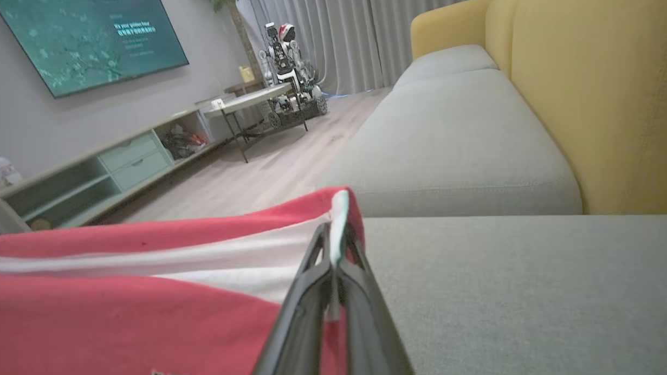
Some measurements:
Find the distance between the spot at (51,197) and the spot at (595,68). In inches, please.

Approx. 105.6in

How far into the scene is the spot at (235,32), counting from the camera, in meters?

Approx. 3.423m

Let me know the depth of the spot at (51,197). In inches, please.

Approx. 67.2in

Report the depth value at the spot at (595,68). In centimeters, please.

Approx. 46.7cm

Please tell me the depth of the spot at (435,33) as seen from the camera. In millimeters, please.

Approx. 2453mm

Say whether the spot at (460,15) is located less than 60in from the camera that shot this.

No

